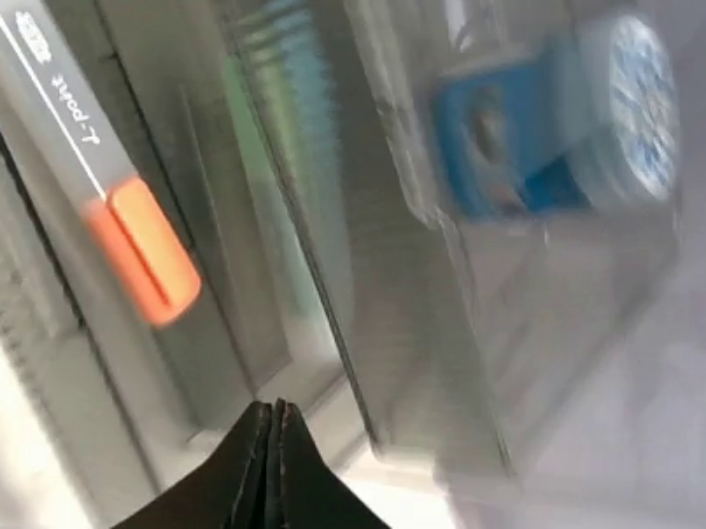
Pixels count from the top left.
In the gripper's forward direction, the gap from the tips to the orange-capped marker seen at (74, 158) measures eight centimetres.
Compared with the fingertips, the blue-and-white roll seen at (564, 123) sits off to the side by nine centimetres right.
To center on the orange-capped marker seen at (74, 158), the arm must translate left.
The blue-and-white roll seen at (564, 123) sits twenty-three centimetres from the camera.
